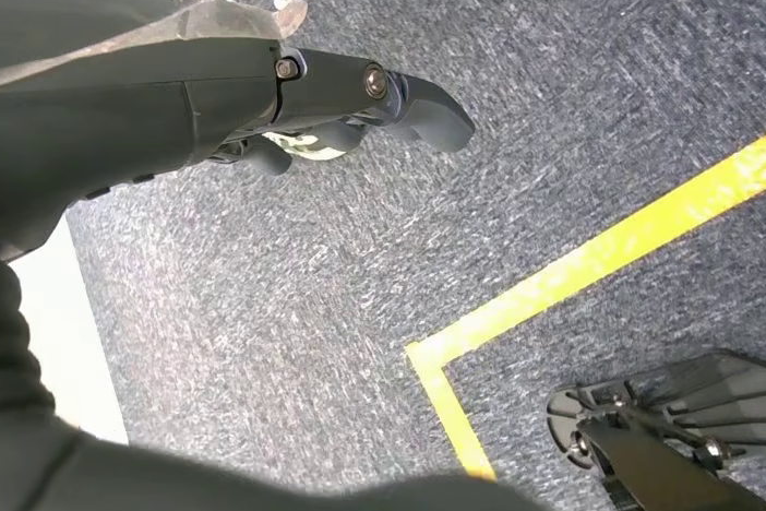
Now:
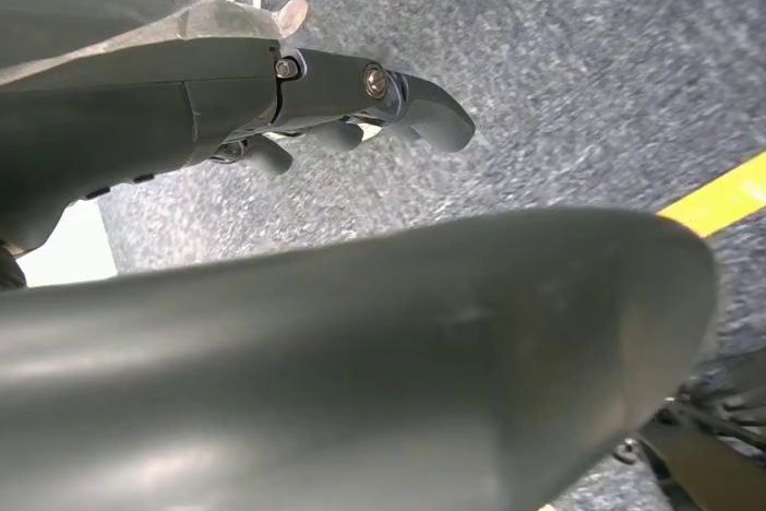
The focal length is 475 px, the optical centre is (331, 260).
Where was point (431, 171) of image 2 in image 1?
[399, 189]
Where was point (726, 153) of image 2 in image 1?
[667, 175]
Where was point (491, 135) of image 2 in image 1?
[455, 155]
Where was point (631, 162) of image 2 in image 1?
[583, 182]
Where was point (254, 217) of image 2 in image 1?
[227, 232]
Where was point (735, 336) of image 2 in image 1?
[679, 345]
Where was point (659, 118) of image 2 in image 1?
[608, 141]
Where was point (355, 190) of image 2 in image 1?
[326, 206]
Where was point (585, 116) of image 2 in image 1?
[541, 138]
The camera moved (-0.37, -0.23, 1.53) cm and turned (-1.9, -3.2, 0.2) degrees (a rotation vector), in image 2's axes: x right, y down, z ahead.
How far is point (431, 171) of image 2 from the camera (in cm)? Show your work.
In image 1: (399, 189)
Lens distortion: small
Corrected for the turn = (399, 189) rotated by (1.9, 3.2, -0.2) degrees = (426, 172)
Disparity in x = 426 − 431 = -5 px, too small to triangulate
Depth by eye ≈ 65.3 cm
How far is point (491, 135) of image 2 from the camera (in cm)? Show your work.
In image 1: (455, 155)
Lens distortion: small
Corrected for the turn = (455, 155) rotated by (1.9, 3.2, -0.2) degrees = (485, 136)
Disparity in x = 485 − 491 = -6 px, too small to triangulate
Depth by eye ≈ 59.1 cm
